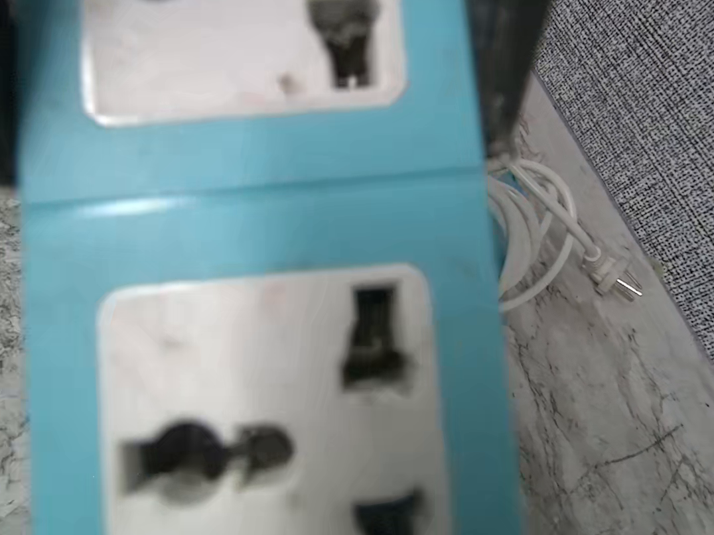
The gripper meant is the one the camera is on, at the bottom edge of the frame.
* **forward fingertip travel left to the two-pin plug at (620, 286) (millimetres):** 313
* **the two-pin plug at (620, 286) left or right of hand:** right
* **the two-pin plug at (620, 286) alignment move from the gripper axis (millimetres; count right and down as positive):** (287, 118)
